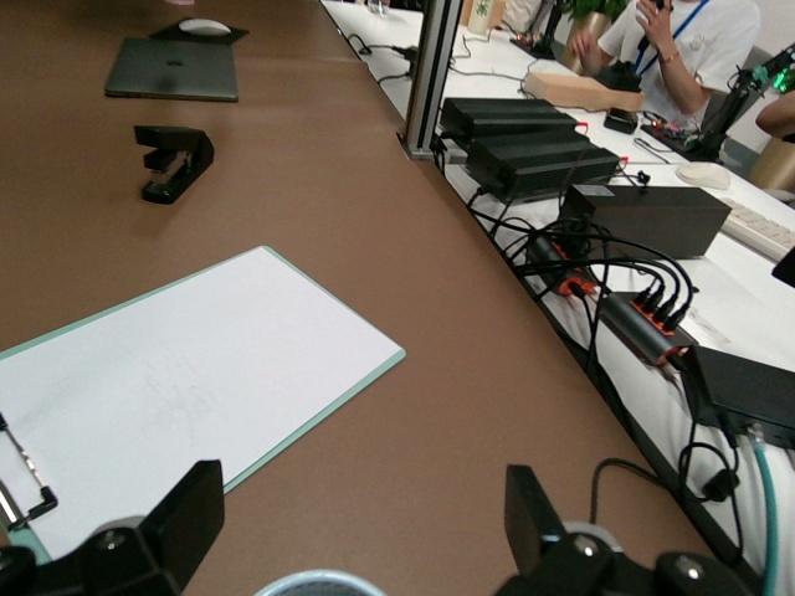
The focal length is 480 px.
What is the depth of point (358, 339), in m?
0.466
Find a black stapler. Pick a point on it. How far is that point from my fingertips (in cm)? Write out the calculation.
Where the fingertips would meet: at (368, 475), depth: about 16.4 cm
Black stapler: at (183, 152), depth: about 60.5 cm
Ahead = object depth - fingertip depth = 60.5 - 16.4 = 44.1 cm
Right of the fingertips: about -26.4 cm
Down from the fingertips: about -24.7 cm
Total distance = sqrt(ahead^2 + right^2 + down^2) = sqrt(44.1^2 + (-26.4)^2 + (-24.7)^2) = 57.0 cm
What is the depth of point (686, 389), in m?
0.498
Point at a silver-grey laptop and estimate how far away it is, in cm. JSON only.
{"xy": [164, 68], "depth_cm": 91.1}
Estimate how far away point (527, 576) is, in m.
0.090
